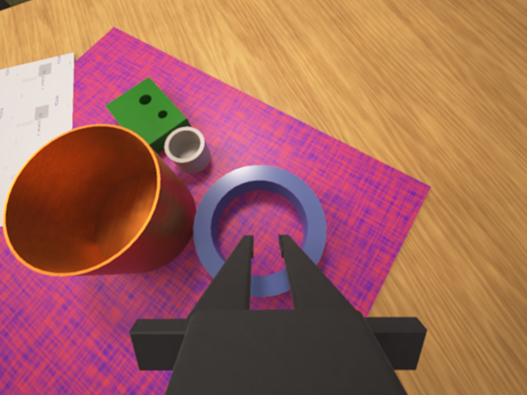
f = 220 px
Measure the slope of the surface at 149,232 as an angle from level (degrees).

90°

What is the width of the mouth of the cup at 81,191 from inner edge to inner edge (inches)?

4 inches

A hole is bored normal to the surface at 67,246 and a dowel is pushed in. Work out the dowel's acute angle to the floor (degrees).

0°

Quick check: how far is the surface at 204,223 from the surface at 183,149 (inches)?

3 inches

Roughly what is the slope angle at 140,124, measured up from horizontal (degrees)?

0°

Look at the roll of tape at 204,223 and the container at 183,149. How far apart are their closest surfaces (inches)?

1 inch

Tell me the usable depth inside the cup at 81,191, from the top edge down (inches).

3 inches

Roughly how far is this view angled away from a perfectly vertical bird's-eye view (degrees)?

18°

